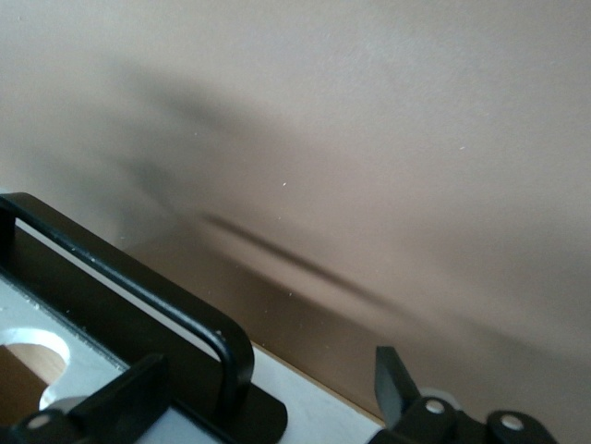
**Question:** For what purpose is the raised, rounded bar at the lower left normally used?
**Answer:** It is normally gripped by hand to lift, pull or carry the item to which it is attached.

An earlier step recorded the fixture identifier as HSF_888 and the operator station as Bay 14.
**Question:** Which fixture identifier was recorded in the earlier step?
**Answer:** The recorded fixture identifier was HSF_888.

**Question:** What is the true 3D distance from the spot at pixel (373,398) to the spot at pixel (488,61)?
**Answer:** 0.249 m.

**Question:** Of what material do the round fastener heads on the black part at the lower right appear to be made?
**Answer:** They appear to be made of metal.

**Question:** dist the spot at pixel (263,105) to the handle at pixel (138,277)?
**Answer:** 0.165 m.

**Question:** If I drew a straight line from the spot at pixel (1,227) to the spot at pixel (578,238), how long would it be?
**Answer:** 0.330 m.

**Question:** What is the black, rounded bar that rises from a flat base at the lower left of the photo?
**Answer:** A black handle

